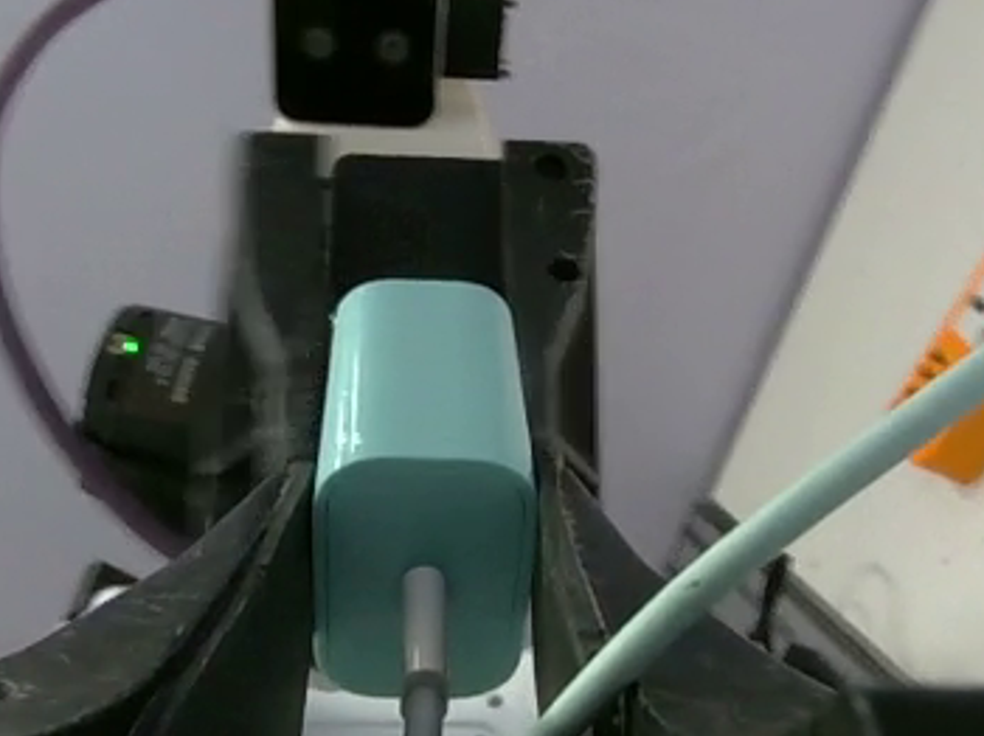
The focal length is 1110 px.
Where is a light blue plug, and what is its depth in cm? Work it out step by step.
Location: (425, 464)
Edges: (316, 488), (532, 488)
Apparent span = 532 - 316 = 216 px
Real span ≈ 2.5 cm
Distance = focal length * real span / apparent span = 1110 * 2.5 / 216 = 12.8 cm
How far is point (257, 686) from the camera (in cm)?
11.1
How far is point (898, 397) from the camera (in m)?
0.553
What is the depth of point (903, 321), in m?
0.633
